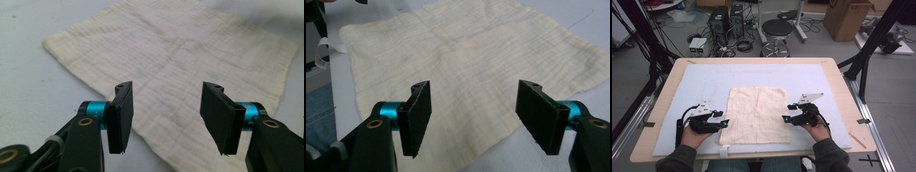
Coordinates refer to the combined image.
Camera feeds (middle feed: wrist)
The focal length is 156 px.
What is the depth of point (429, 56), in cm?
22.4
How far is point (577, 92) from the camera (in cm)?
16.5
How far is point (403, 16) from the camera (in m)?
0.30
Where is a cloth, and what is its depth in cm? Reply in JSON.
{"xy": [464, 61], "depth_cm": 21.1}
